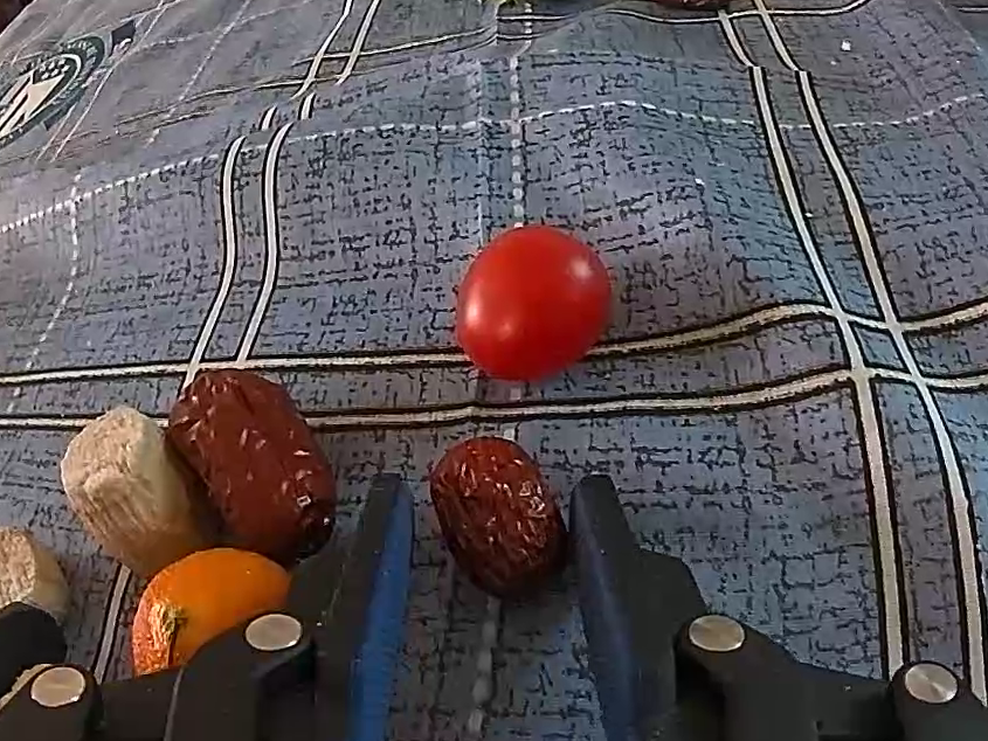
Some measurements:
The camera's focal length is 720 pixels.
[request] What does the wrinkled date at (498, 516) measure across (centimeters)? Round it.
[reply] My estimate is 2 cm.
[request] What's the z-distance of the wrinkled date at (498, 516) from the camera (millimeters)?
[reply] The camera is 117 mm from the wrinkled date at (498, 516).
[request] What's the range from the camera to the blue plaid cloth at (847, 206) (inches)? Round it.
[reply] Its depth is about 6 in.
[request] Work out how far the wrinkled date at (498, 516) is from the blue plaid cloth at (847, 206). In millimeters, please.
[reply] approx 111 mm
